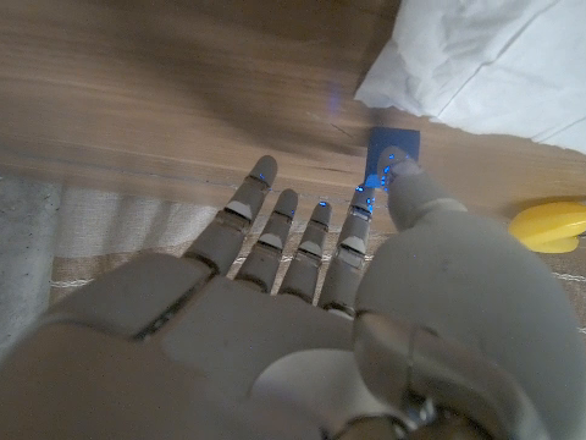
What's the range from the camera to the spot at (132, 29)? 4.3 inches
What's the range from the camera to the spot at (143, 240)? 24.6 inches
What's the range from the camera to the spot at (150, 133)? 8.5 inches
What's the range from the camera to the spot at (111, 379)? 2.1 inches
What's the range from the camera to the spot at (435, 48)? 3.4 inches
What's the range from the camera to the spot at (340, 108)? 5.3 inches
